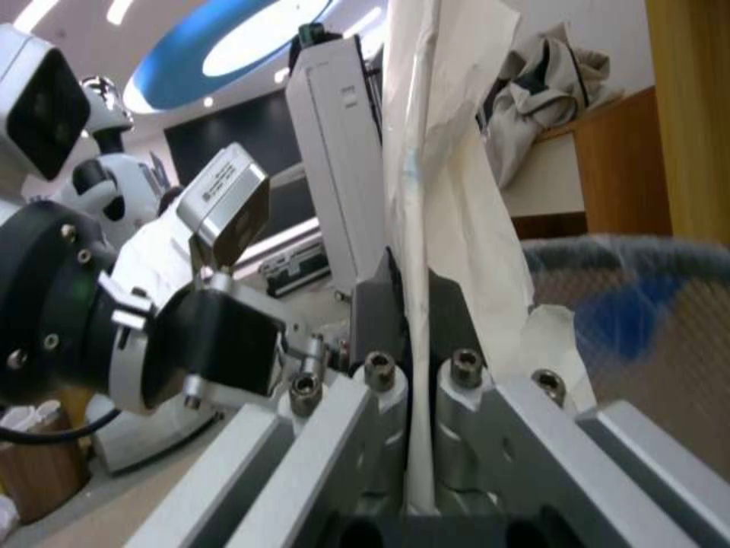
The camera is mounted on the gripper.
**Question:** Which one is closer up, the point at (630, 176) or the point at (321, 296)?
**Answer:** Closer: the point at (630, 176)

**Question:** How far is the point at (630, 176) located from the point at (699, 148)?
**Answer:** approx 20.6 centimeters

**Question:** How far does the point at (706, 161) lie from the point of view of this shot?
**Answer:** I'd estimate 70.0 centimeters.

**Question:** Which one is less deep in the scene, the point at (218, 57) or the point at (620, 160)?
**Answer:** Looks like the point at (620, 160).

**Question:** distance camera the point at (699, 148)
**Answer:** 69.7 centimeters, roughly.

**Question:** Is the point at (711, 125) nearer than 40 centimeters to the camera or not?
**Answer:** No.

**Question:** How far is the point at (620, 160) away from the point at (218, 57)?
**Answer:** Somewhere around 604.7 centimeters.

